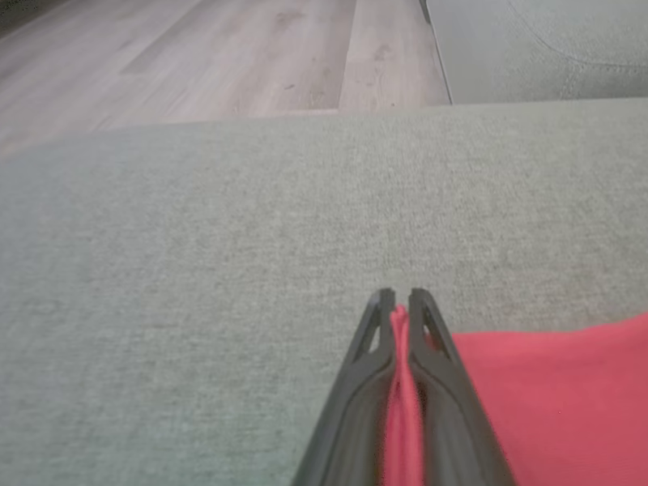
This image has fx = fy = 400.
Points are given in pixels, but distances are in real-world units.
The direct distance between the spot at column 210, row 161 and the spot at column 200, row 261 works out to 8 centimetres.
The direct distance between the spot at column 143, row 449 and the spot at column 608, row 225 works out to 16 centimetres.
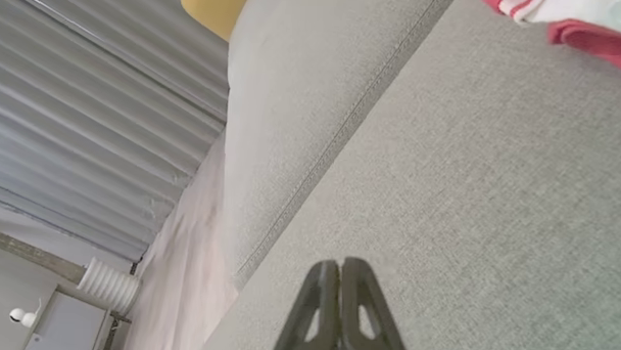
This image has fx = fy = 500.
The direct distance between the spot at column 37, row 184 and the spot at column 567, row 195 works out to 410 centimetres.
The direct distance between the spot at column 69, row 191 and the spot at column 279, row 64 works out to 337 centimetres.
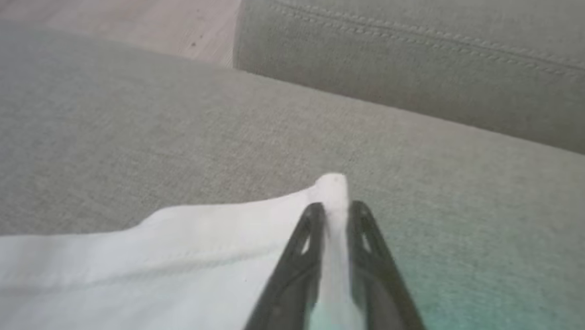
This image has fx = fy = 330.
The direct distance between the spot at column 424, row 11 and the spot at column 474, row 80 works out to 6 centimetres.
The direct distance between the spot at column 310, row 82 and the spot at column 234, row 281 works out to 21 centimetres.
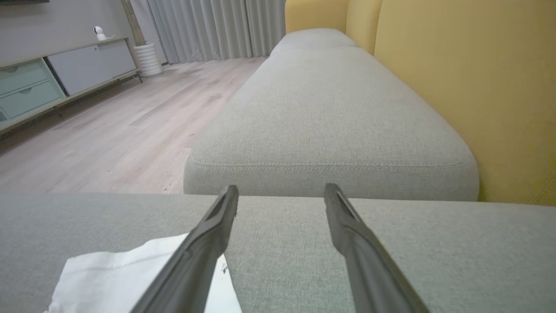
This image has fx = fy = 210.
The direct distance between the spot at column 363, row 97 and the spot at column 465, row 176 works out to 26 centimetres.
The direct distance between the spot at column 189, row 51 and the spot at column 175, row 212 works out to 366 centimetres.
